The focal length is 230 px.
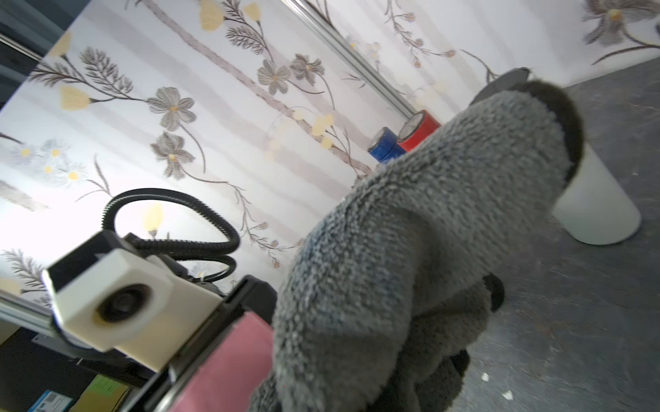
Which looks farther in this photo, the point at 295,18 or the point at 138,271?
the point at 295,18

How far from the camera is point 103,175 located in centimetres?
61.5

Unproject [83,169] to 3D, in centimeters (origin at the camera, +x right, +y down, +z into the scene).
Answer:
(-65.6, -7.5, 60.3)

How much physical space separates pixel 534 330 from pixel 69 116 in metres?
1.033

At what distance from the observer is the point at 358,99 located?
78.6 cm

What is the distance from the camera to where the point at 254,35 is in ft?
2.255

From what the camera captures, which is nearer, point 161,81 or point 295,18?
point 161,81

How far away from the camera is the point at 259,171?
2.356ft

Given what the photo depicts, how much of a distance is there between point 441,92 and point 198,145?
0.723 meters

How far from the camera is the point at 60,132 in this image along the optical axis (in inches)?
23.11

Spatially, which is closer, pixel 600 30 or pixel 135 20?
pixel 600 30

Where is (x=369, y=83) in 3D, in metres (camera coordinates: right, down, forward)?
(0.117, -0.366, 0.779)

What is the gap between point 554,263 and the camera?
0.305m

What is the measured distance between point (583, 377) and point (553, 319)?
5.5 cm

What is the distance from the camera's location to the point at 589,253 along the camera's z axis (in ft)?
0.923

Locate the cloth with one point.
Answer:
(410, 249)

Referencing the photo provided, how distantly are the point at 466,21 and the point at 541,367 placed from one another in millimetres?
579

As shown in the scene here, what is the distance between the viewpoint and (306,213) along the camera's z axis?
0.767 meters

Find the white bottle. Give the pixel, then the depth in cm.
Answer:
(600, 210), 24.2 cm
